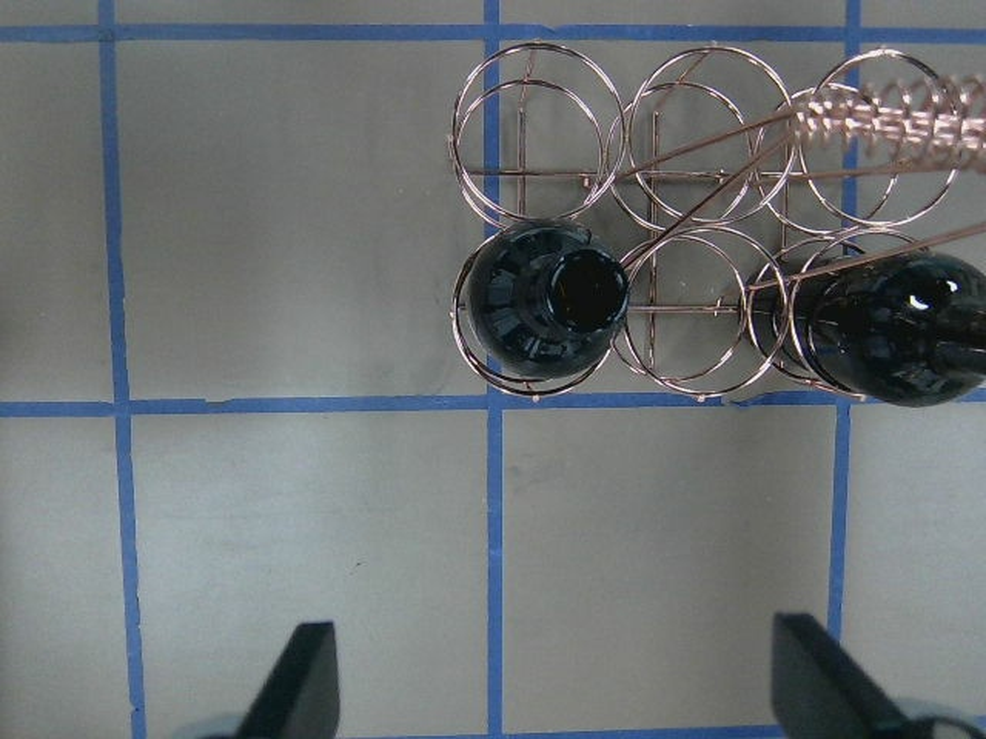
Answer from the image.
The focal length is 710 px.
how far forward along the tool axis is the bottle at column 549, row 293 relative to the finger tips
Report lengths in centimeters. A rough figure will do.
7
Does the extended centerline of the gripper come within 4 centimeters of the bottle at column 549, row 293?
No.
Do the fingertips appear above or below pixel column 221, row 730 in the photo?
Above.
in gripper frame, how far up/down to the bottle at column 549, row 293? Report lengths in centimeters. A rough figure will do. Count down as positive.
-8
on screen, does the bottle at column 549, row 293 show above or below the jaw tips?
Above.
